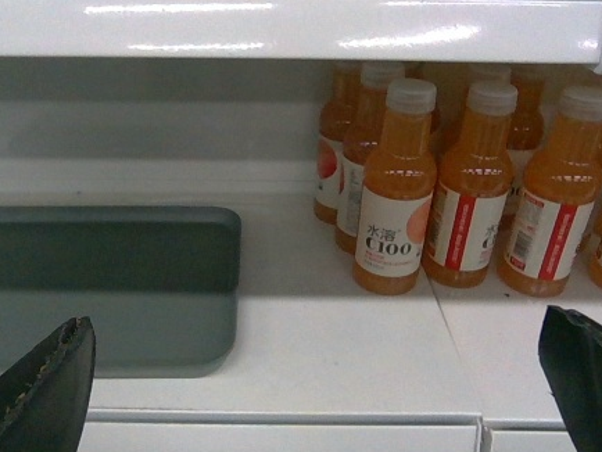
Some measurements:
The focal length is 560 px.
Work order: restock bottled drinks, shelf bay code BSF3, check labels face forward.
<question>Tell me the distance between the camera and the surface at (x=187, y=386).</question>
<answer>42.3 cm</answer>
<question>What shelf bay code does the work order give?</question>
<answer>BSF3</answer>
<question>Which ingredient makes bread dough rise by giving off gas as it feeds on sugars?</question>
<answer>Yeast</answer>
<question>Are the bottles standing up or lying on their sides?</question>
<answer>The bottles are standing upright.</answer>
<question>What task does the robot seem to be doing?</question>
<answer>It seems to be getting ready to handle or arrange bottled drinks on a shelf.</answer>
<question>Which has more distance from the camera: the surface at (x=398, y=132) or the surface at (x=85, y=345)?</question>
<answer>the surface at (x=398, y=132)</answer>
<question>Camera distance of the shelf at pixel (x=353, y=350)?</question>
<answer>46.9 cm</answer>
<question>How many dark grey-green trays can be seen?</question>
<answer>There is one dark grey-green tray.</answer>
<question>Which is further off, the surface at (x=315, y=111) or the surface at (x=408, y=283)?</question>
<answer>the surface at (x=315, y=111)</answer>
